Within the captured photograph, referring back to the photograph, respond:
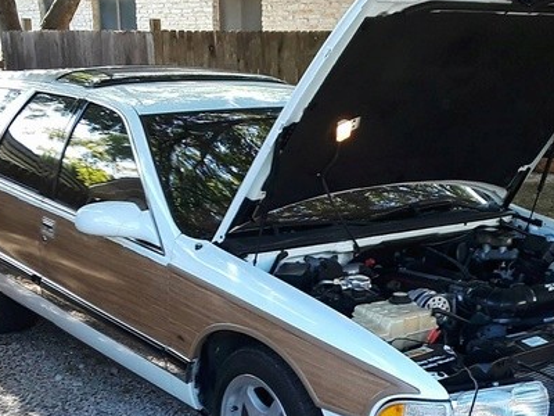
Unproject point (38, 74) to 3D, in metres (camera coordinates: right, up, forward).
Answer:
(-1.43, 0.80, 5.53)

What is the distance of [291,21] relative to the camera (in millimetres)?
15376

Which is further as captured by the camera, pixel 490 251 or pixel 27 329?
pixel 27 329

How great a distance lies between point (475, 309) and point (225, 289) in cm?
104

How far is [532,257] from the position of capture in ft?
13.7

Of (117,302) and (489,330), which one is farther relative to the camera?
(117,302)

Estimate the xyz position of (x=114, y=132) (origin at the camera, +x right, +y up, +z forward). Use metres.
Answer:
(-0.79, 0.36, 4.40)

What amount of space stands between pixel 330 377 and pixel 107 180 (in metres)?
1.75

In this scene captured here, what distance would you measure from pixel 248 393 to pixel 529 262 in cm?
154

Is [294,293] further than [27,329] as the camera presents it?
No

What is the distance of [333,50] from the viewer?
3283 millimetres

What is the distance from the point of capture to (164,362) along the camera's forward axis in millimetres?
3920

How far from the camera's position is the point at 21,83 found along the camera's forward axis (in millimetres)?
5445

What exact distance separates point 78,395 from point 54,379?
0.30 metres

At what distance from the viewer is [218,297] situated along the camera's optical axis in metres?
3.54

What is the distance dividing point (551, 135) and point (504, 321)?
150 centimetres

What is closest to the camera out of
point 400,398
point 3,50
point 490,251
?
point 400,398

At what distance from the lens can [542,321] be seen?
3.54m

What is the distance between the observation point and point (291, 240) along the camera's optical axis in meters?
3.85

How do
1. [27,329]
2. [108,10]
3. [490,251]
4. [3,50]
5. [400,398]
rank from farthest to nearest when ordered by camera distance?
[108,10] > [3,50] > [27,329] > [490,251] > [400,398]

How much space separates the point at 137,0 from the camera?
62.0ft

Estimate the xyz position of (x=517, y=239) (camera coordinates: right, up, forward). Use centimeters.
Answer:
(119, -15, 426)

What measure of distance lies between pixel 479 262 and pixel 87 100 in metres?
2.17
